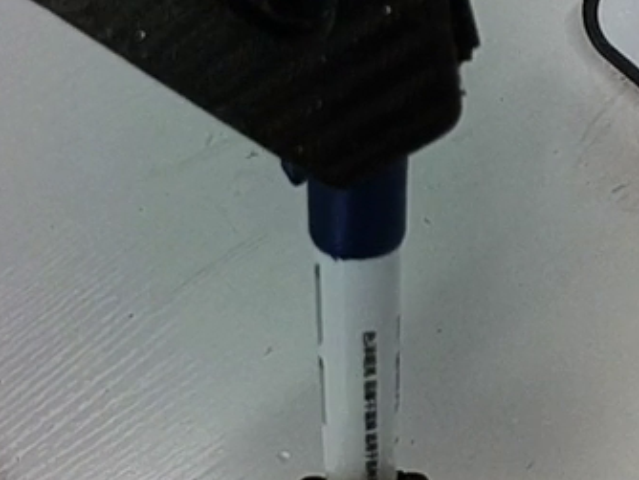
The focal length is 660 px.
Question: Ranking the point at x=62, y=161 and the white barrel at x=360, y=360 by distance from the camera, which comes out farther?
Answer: the point at x=62, y=161

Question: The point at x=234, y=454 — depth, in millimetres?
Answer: 211 mm

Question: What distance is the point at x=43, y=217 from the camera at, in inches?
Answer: 9.0 in

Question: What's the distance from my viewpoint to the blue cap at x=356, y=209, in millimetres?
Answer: 79 mm

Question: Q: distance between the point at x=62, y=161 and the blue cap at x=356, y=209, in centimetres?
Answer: 18.6 cm

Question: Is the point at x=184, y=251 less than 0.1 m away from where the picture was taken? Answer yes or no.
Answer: no

